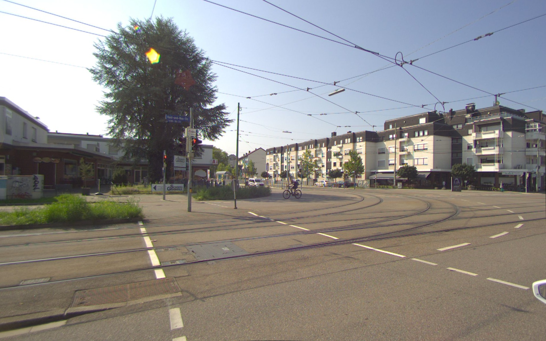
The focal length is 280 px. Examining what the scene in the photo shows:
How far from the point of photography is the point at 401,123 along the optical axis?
63389 mm

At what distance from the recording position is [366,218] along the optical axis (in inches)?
432

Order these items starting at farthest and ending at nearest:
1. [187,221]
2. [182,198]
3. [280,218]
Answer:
[182,198] > [280,218] > [187,221]

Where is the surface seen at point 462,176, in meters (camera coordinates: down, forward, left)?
(0.65, 54.54, -36.54)

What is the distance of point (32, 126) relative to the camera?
2849cm

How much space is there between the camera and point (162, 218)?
393 inches

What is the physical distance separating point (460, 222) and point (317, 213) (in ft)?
17.4

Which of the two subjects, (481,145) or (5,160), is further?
(481,145)

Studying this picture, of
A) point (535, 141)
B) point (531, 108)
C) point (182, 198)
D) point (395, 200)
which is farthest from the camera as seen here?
point (531, 108)

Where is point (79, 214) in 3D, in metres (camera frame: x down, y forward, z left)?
(1.32, 9.07, 6.33)

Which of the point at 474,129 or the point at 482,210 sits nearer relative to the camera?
the point at 482,210

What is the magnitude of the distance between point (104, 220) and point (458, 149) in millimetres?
63131

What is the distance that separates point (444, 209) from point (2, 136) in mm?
30302

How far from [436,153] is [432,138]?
3.13 m

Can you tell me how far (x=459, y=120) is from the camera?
5576 centimetres

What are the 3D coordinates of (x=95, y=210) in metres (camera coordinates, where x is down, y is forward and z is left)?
(1.18, 9.18, 5.91)

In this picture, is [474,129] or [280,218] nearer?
[280,218]

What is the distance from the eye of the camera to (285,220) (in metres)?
10.1

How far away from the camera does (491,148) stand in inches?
1938

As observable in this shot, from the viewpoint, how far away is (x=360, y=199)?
66.9 feet

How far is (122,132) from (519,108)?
236 feet

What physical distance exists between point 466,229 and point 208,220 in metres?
8.40

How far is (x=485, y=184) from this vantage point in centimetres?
5127
